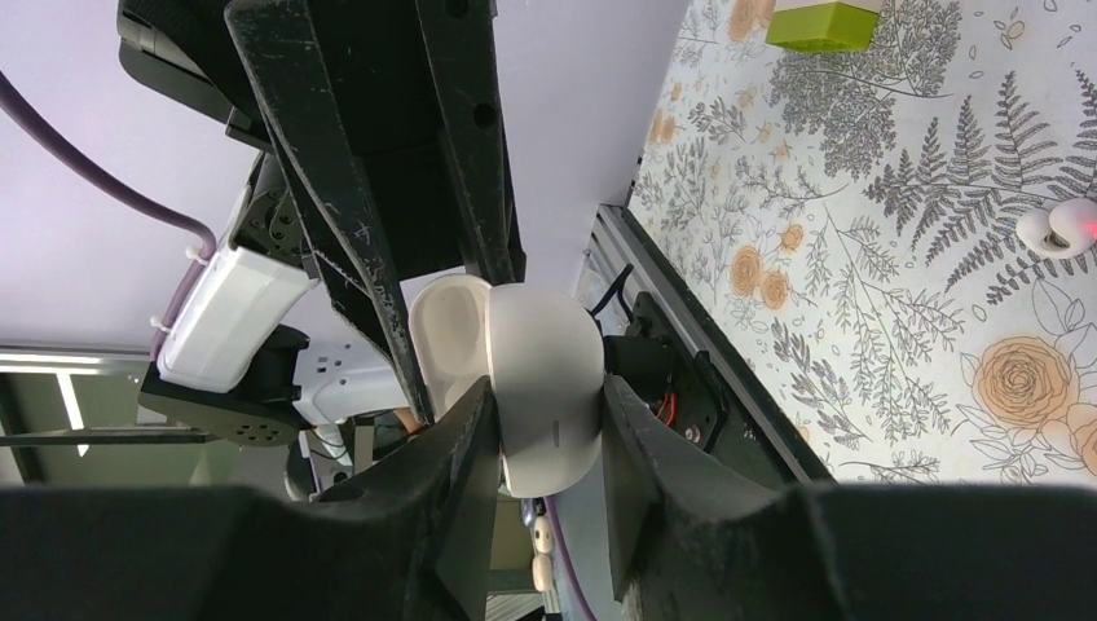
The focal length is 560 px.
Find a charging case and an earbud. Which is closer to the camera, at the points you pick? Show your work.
Charging case: at (512, 333), depth ≈ 12.0 cm
Earbud: at (1057, 232), depth ≈ 22.0 cm
Depths: 12.0 < 22.0
Closer: charging case
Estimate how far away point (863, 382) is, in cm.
32.0
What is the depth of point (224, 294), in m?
0.348
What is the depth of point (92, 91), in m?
0.589
